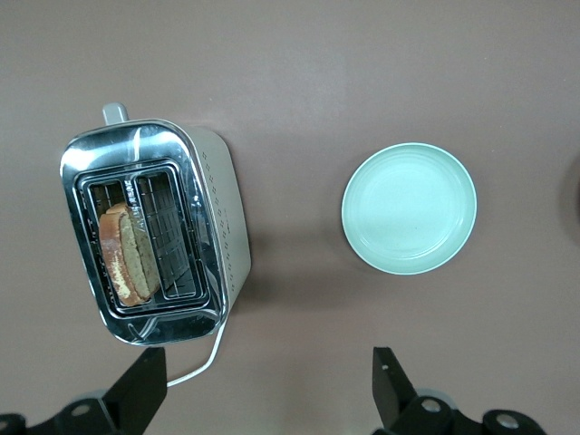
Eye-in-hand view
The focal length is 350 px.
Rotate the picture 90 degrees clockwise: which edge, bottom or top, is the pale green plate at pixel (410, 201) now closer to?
bottom
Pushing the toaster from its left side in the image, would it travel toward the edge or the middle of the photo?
the middle
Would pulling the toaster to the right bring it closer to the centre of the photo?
yes
